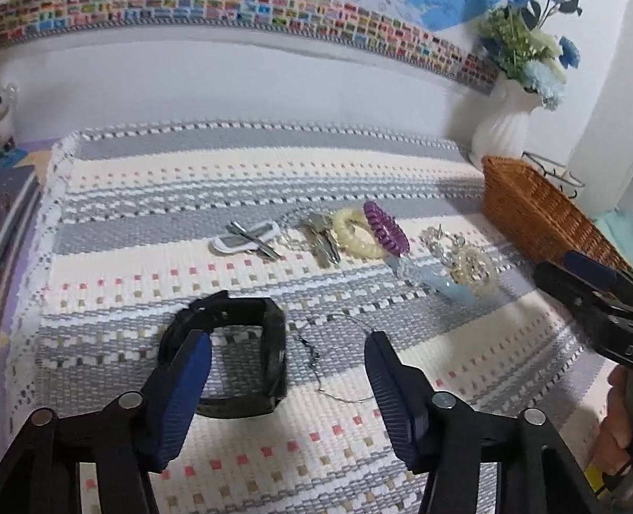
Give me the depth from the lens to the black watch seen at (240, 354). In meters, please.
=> 0.172 meters
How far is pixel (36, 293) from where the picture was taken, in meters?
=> 0.150 meters
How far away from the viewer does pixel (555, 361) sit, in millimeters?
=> 227 millimeters
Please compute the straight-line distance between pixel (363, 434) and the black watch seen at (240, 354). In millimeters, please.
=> 82 millimeters
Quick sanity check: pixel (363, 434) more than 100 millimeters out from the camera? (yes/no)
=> Yes
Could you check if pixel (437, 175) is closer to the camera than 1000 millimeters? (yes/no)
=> Yes
